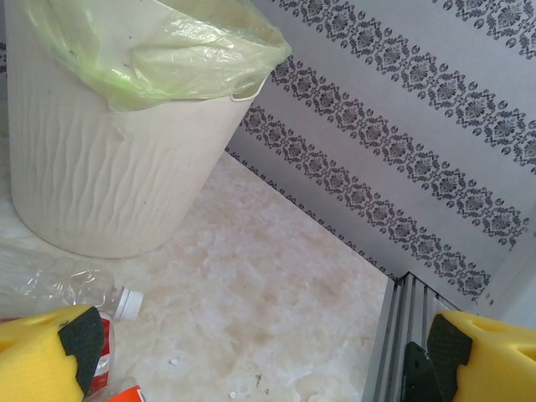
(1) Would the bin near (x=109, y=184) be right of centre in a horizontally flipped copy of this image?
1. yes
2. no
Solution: 1
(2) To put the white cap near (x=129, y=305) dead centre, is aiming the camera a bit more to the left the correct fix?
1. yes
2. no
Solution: 1
